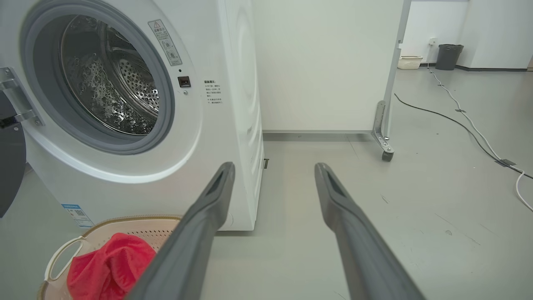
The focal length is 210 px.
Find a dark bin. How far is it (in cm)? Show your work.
Location: (448, 56)
Opposite edges: (438, 55), (457, 58)
Span in pixels = √((457 - 438)² + (58 - 55)²) = 19 px
Physical span ≈ 21.3 cm
Depth = focal length · physical span / span in pixels = 210 · 21.3 / 19 = 235.4 cm
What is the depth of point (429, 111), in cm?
134.7
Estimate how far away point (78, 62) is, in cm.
58.2
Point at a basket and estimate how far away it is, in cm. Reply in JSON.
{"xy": [125, 227], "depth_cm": 52.4}
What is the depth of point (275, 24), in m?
0.81
